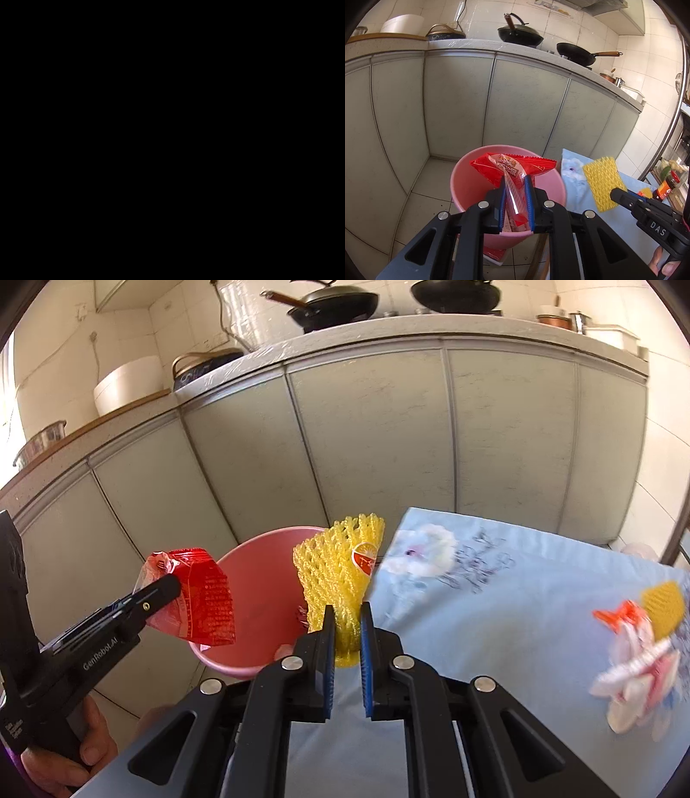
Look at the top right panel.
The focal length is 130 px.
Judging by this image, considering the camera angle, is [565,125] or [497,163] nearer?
[497,163]

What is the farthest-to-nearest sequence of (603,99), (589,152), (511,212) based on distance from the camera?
1. (589,152)
2. (603,99)
3. (511,212)

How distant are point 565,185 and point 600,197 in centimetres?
12.1

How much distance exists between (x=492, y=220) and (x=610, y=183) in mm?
167

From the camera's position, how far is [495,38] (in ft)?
2.927

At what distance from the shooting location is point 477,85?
1.949ft

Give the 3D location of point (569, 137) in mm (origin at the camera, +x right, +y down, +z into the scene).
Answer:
(338, -54, 816)

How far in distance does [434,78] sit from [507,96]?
412 mm

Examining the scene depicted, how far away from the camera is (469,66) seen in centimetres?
53.4

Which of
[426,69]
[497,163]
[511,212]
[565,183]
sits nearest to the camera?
[511,212]

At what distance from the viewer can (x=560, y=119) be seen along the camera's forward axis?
738 millimetres

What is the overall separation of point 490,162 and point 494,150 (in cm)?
19.3

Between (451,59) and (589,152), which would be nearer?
(451,59)

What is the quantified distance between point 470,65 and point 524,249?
928 millimetres

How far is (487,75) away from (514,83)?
0.451 feet

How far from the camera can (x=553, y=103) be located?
2.238 ft

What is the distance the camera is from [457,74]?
0.549 m

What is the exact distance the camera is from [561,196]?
0.767ft

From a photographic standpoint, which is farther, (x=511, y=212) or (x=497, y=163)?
(x=497, y=163)

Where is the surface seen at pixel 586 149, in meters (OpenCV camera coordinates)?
(0.511, 0.023, 0.886)

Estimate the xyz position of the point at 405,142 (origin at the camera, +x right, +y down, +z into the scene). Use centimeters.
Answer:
(-55.5, -1.8, 49.4)

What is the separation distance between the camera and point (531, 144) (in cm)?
82.1

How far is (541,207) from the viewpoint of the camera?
75mm
